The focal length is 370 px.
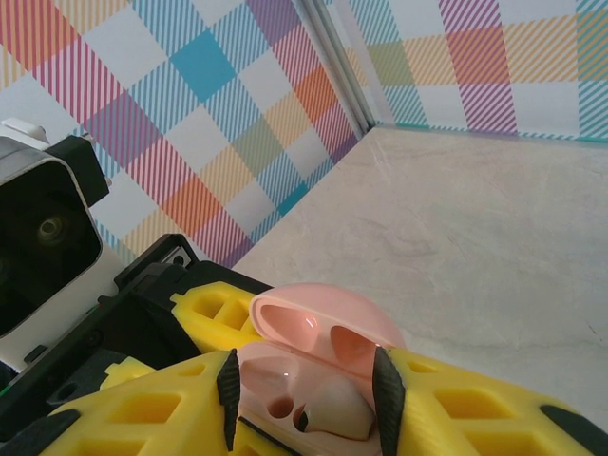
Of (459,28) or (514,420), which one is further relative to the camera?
(459,28)

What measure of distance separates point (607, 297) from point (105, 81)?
0.691 metres

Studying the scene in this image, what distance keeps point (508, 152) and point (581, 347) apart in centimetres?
32.1

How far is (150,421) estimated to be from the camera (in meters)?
0.071

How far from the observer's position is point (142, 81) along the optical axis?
1.927ft

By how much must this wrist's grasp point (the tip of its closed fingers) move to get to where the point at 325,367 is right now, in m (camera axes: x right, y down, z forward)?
(0.005, 0.002, 0.008)

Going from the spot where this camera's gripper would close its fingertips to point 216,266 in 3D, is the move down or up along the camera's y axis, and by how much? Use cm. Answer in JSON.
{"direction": "up", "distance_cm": 2.1}

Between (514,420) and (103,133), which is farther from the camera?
(103,133)

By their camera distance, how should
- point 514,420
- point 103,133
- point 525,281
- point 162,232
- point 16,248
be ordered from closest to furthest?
1. point 514,420
2. point 16,248
3. point 525,281
4. point 103,133
5. point 162,232

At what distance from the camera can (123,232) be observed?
63.2 centimetres

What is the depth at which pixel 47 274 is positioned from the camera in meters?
0.108

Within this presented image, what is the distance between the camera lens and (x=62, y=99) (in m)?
0.533

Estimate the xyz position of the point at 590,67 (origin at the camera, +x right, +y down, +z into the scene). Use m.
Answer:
(0.363, -0.201, 0.462)

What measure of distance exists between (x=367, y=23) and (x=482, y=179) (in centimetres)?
34.9

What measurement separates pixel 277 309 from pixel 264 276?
54.1 centimetres

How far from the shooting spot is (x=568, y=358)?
13.62 inches

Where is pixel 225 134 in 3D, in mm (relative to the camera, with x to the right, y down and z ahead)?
(-137, -176, 691)

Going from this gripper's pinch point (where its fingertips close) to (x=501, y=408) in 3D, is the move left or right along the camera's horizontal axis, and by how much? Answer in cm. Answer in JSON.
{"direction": "right", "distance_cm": 3.2}

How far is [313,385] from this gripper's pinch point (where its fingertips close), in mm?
8

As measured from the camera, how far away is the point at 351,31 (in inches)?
27.88

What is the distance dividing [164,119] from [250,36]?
0.713 ft

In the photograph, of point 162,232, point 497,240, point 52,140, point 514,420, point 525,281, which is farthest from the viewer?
point 162,232

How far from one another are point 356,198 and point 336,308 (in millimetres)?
585

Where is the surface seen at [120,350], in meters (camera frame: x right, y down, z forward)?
(-0.064, 0.043, 0.132)

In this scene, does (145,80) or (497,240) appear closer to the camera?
(497,240)

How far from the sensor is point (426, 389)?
0.067 meters

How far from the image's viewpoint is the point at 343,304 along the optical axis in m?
0.099
